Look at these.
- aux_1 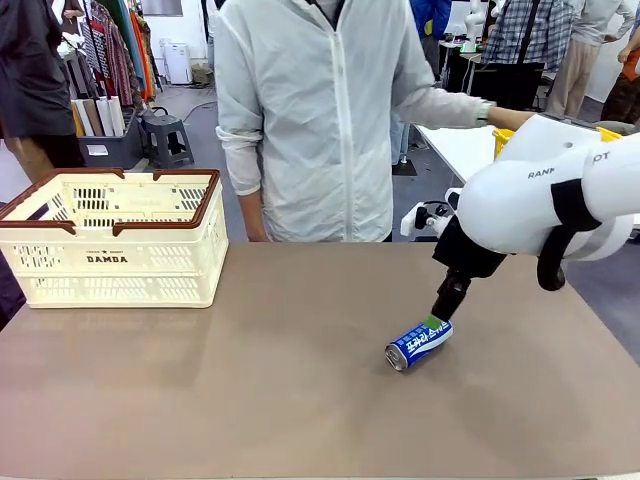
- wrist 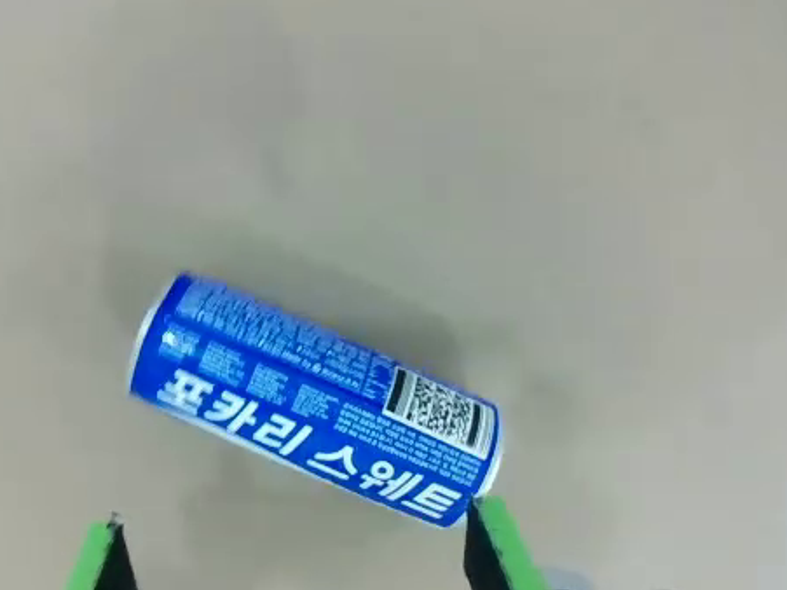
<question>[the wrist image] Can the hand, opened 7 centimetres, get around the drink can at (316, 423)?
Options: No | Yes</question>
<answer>Yes</answer>
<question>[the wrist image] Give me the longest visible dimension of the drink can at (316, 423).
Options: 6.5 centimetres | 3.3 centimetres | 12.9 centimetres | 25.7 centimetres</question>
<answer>12.9 centimetres</answer>
